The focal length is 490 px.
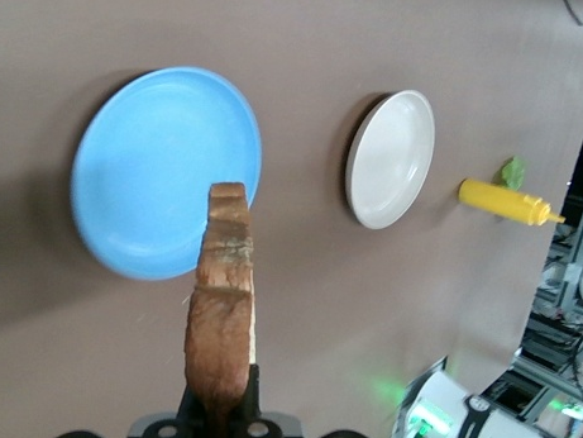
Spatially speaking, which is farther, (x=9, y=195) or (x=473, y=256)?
(x=473, y=256)

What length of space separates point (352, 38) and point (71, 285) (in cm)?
42.9

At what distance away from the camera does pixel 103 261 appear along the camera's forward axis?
419 mm

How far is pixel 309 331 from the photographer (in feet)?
2.42

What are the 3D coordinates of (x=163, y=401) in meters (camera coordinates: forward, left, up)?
(0.560, 0.148, -0.211)

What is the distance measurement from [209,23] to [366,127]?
0.27 metres

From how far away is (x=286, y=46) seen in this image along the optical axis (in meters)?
0.53

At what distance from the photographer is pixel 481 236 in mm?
1135

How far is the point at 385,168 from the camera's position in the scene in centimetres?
73.4

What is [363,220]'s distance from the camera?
71.2 cm

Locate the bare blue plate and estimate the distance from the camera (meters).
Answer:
(154, 163), 0.444 meters

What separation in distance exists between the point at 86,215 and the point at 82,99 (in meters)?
0.10

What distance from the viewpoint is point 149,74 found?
0.42m

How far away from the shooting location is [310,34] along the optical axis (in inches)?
21.66

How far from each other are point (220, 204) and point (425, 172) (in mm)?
657

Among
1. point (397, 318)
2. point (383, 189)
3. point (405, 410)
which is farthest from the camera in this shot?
point (405, 410)

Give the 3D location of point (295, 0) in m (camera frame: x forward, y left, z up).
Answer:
(0.517, -0.004, 0.233)

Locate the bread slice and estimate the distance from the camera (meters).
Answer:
(223,303), 0.123 meters

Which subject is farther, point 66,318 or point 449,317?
point 449,317
